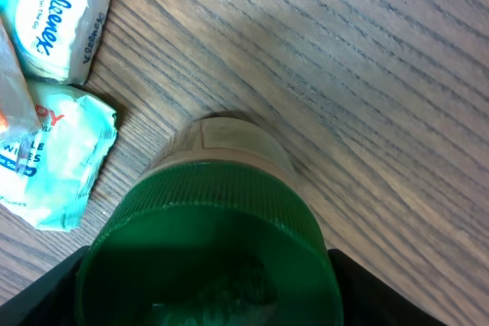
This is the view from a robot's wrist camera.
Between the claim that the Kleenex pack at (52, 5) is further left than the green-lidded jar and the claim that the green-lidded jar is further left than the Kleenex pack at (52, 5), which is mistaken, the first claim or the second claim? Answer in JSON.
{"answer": "the second claim"}

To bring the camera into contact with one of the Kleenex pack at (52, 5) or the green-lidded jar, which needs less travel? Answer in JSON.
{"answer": "the green-lidded jar"}

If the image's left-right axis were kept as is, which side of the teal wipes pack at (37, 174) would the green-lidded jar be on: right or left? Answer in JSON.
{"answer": "right"}

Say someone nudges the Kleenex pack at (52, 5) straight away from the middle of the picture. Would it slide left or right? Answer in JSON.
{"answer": "left"}

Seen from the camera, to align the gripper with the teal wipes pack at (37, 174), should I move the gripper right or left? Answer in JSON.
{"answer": "left"}

